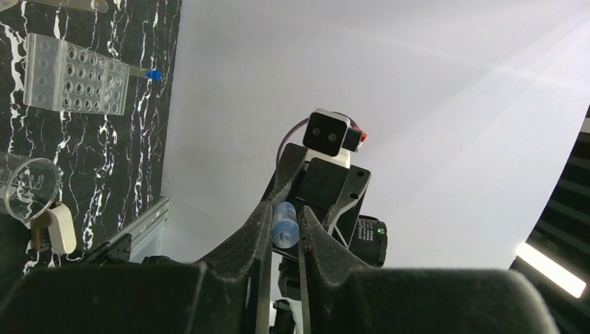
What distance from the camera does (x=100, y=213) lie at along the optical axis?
51.0cm

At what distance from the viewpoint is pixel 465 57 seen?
2.217 feet

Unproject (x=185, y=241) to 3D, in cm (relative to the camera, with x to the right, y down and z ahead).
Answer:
(-28.9, 19.9, 83.3)

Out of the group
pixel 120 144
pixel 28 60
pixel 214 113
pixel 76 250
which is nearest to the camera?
pixel 28 60

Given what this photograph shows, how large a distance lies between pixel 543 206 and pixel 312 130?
74.9 cm

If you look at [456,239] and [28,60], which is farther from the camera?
[456,239]

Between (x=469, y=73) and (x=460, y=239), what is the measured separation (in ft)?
1.353

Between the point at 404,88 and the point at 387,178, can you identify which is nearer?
the point at 404,88

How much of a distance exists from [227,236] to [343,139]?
1.952 ft

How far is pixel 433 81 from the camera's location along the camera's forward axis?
69.3 centimetres

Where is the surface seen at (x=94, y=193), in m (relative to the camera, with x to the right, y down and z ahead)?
(-0.314, 0.037, 0.479)

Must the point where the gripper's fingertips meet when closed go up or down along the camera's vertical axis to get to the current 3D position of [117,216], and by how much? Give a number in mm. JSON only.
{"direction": "down", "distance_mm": 69}

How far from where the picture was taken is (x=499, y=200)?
74.5 centimetres

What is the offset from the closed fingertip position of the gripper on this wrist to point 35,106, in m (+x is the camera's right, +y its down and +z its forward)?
(-0.267, -0.085, 0.165)

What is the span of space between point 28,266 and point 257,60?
0.565 meters

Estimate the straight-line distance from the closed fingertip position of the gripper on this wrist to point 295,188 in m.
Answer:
0.140

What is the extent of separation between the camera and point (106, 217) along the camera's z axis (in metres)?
0.529

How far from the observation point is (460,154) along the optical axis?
72.4 centimetres

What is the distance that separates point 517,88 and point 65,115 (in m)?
0.873

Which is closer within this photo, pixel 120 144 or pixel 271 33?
pixel 120 144

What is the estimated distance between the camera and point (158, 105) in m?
0.641

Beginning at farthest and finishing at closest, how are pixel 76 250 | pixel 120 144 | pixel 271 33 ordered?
pixel 271 33
pixel 120 144
pixel 76 250

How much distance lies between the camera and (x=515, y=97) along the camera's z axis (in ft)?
2.254

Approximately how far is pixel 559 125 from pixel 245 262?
35.48 inches

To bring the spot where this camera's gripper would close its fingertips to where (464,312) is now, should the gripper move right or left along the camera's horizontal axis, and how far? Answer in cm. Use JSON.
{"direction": "right", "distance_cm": 2.0}

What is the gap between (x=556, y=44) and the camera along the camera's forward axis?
2.159 feet

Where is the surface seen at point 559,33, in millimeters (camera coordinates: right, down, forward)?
(591, -300, 653)
